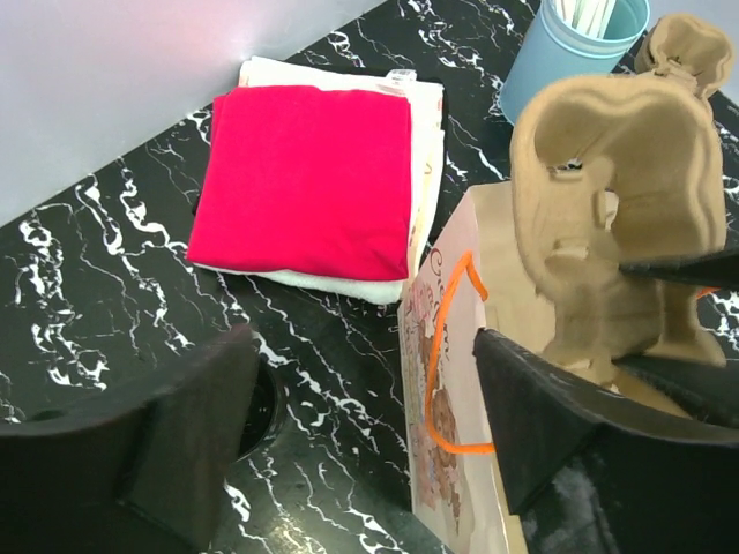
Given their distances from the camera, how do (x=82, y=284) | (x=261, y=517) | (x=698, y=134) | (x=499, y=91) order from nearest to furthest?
(x=698, y=134)
(x=261, y=517)
(x=82, y=284)
(x=499, y=91)

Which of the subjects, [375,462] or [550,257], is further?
[375,462]

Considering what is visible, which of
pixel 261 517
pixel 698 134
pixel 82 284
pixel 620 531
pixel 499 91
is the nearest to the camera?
pixel 620 531

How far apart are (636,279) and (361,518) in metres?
0.36

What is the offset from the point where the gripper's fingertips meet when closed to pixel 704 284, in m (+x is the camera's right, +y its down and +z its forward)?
(0.117, -0.018, 0.005)

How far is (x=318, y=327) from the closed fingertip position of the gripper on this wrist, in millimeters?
352

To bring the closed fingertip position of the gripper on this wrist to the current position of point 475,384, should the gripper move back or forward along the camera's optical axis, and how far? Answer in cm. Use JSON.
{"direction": "forward", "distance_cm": 9.7}

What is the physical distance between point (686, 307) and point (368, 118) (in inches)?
15.62

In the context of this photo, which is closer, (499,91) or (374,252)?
(374,252)

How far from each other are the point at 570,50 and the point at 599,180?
0.30 metres

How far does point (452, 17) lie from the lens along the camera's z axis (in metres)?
0.64

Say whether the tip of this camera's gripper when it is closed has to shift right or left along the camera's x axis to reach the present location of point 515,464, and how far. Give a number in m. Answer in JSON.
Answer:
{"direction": "right", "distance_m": 0.037}

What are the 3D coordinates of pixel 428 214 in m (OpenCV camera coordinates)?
(0.067, -0.078, 0.526)

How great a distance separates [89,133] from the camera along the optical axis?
0.49 metres

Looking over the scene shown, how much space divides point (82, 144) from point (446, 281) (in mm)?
449

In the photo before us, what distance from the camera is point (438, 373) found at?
0.31 metres

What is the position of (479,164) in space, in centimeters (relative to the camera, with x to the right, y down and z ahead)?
(13.8, -14.8, 57.0)

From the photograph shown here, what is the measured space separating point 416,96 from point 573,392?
50.8 centimetres

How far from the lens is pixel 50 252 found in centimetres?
50.3

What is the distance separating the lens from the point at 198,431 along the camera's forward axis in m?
0.10

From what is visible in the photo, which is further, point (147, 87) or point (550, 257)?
point (147, 87)

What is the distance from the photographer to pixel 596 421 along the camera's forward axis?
74 millimetres

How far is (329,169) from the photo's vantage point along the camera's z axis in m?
0.49

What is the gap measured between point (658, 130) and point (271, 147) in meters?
0.38

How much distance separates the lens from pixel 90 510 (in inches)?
2.49

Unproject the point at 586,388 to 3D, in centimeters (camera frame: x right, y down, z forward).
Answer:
(4.6, 2.3, 9.5)

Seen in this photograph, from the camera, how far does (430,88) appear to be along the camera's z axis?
541 millimetres
